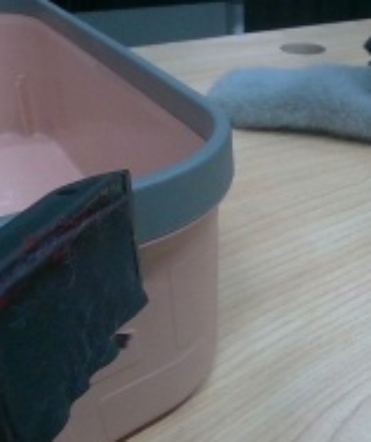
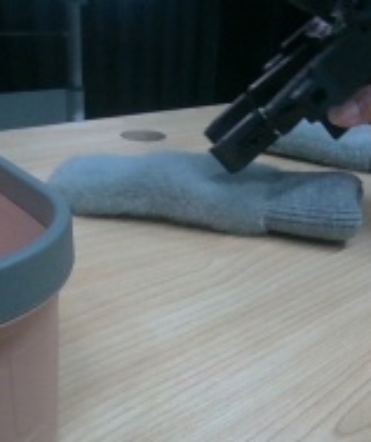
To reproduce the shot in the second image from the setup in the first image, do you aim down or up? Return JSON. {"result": "up"}
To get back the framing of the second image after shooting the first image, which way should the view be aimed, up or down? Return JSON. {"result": "up"}
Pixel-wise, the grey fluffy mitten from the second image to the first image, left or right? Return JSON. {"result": "right"}
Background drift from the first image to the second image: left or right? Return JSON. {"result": "left"}
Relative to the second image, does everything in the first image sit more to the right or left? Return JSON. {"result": "right"}
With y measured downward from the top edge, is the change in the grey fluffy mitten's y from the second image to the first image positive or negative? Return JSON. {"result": "negative"}
